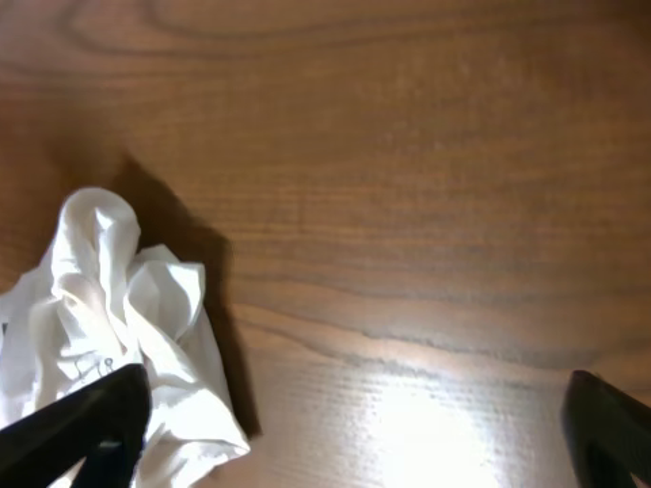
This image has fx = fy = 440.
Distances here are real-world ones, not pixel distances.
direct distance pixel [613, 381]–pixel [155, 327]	26.3 cm
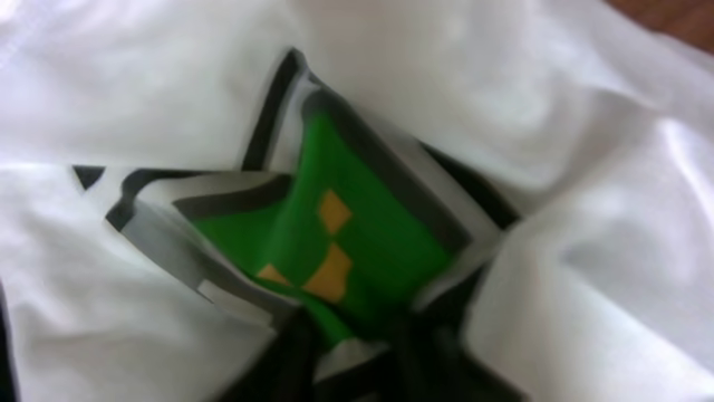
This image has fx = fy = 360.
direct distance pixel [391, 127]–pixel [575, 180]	6.3 cm
